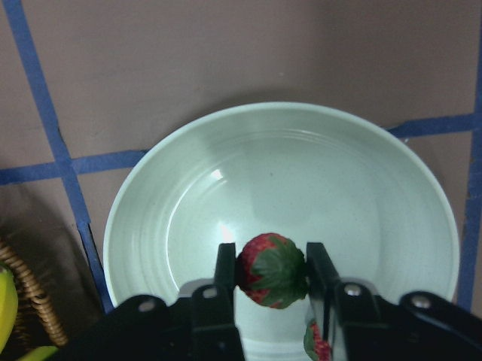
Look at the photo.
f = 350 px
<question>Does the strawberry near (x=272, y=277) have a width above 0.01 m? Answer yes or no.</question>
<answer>Yes</answer>
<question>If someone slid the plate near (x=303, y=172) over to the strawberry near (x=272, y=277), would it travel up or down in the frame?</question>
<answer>Down</answer>
